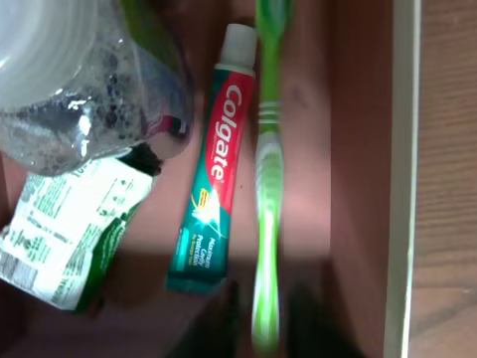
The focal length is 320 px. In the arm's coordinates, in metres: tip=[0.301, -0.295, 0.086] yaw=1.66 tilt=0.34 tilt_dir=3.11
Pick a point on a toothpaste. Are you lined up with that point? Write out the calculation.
Toothpaste: at (196, 276)
Spot straight below the gripper: (246, 217)
Gap right in the picture ≈ -0.028 m
Gap up in the picture ≈ -0.031 m
Picture right, in the arm's axes = (cos(yaw), sin(yaw)) = (cos(1.66), sin(1.66)) = (-0.089, 0.996)
Picture up, in the arm's axes = (-sin(yaw), cos(yaw)) = (-0.996, -0.089)
Move = gap right × picture right + gap up × picture up = -0.028 × (-0.089, 0.996) + (-0.031) × (-0.996, -0.089) = (0.033, -0.025) m
Target = tip + move = (0.301, -0.295) + (0.033, -0.025) = (0.334, -0.320) m
Distance to move = √(0.033² + (-0.025)²) = 0.041 m
Lined up (within 0.02 m)? 0.041 ≥ 0.02, so no
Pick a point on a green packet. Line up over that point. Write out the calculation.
Green packet: at (48, 255)
Spot straight below the gripper: (246, 217)
Gap right in the picture ≈ -0.095 m
Gap up in the picture ≈ -0.011 m
Picture right, in the arm's axes = (cos(yaw), sin(yaw)) = (cos(1.66), sin(1.66)) = (-0.089, 0.996)
Picture up, in the arm's axes = (-sin(yaw), cos(yaw)) = (-0.996, -0.089)
Move = gap right × picture right + gap up × picture up = -0.095 × (-0.089, 0.996) + (-0.011) × (-0.996, -0.089) = (0.019, -0.094) m
Target = tip + move = (0.301, -0.295) + (0.019, -0.094) = (0.320, -0.389) m
Distance to move = √(0.019² + (-0.094)²) = 0.096 m
Already lined up (within 0.02 m)? 0.096 ≥ 0.02, so no
